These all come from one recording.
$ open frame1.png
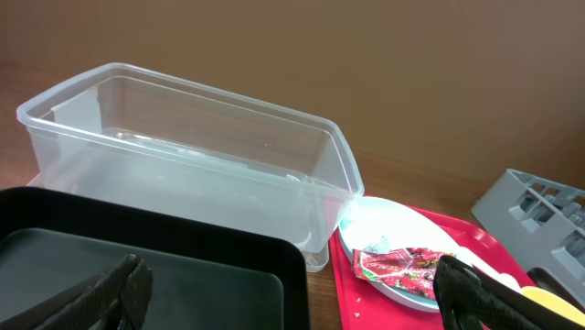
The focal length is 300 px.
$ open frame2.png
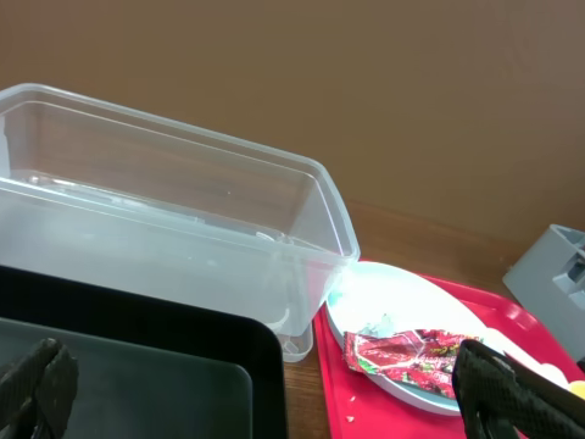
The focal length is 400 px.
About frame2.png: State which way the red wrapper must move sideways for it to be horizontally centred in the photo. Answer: left
